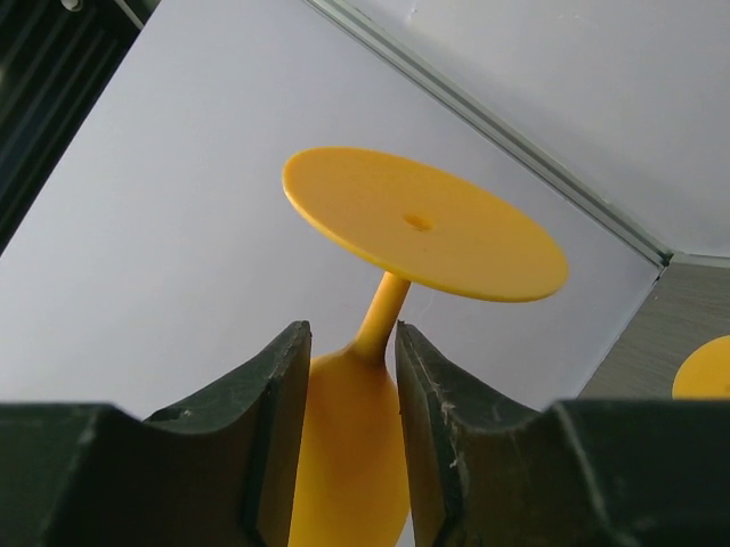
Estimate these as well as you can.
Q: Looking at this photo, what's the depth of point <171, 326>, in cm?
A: 73.7 centimeters
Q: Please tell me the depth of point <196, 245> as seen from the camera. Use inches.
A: 28.6 inches
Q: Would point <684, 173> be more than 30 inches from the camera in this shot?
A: no
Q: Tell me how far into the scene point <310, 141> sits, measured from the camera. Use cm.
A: 72.9 centimeters
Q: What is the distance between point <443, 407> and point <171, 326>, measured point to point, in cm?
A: 73.6 centimeters
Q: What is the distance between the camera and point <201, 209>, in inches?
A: 28.4 inches
